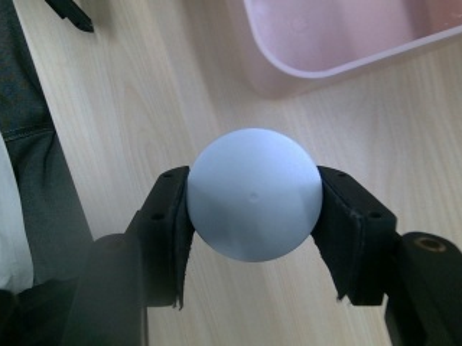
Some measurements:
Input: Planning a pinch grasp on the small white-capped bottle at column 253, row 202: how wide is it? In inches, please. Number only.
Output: 1.5
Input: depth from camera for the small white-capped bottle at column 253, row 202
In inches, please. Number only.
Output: 3.5
